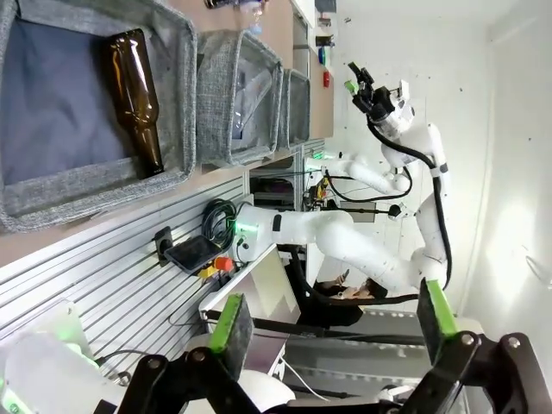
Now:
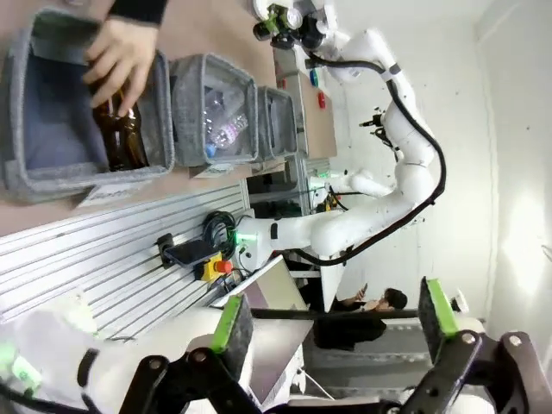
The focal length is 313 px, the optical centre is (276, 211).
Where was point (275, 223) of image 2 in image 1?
[279, 215]
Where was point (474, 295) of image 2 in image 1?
[450, 293]
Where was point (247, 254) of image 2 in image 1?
[245, 246]
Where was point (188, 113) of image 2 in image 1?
[214, 103]
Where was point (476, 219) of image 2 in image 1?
[462, 218]
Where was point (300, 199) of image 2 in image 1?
[294, 180]
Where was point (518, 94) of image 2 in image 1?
[525, 104]
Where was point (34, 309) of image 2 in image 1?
[20, 331]
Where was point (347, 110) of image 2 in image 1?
[347, 91]
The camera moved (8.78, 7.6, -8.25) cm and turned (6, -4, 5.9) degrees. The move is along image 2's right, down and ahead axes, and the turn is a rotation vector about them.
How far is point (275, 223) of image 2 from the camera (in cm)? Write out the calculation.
Match in image 1: (279, 215)
Lens distortion: small
Without the rotation = (279, 215) rotated by (-6, 4, -5.9) degrees = (303, 247)
Parallax in x = 303 - 275 = 28 px
Pixels from centre = 303 - 276 = 27 px
Depth = (focal length × move right - pixels from centre × move ahead) / parallax = (313 × 8.78 - 27 × (-8.25)) / 28 = (2748.14 - (-222.75)) / 28 = 2970.89 / 28 = 106.1 cm
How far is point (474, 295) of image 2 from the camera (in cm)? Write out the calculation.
Match in image 1: (450, 293)
Lens distortion: too large to triangulate
Estimated depth ≈ 329.0 cm
